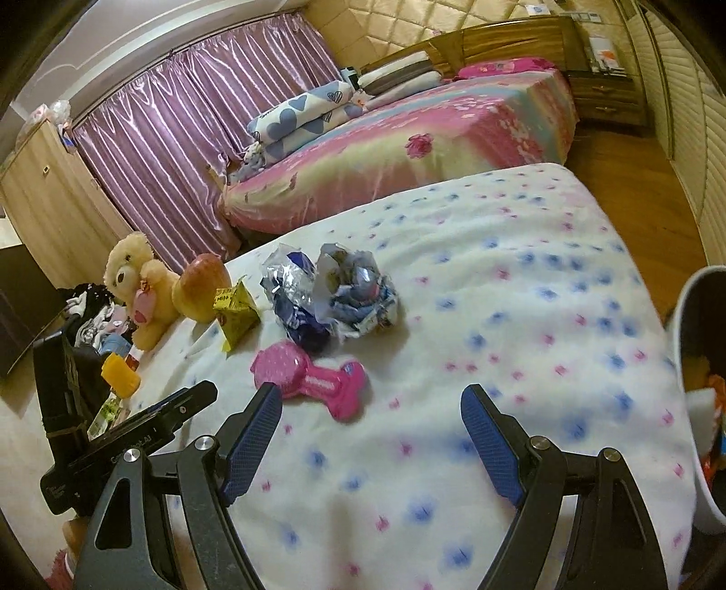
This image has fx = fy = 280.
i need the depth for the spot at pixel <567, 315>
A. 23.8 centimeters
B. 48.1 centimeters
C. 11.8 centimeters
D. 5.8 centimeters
C
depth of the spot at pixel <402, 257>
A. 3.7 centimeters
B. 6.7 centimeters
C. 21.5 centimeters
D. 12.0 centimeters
C
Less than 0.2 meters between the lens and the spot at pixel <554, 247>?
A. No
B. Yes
B
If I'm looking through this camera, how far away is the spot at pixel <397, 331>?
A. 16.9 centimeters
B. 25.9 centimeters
A
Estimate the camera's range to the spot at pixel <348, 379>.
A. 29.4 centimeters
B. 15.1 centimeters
B
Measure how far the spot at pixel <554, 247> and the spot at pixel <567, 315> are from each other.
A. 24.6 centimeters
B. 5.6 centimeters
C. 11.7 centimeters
B
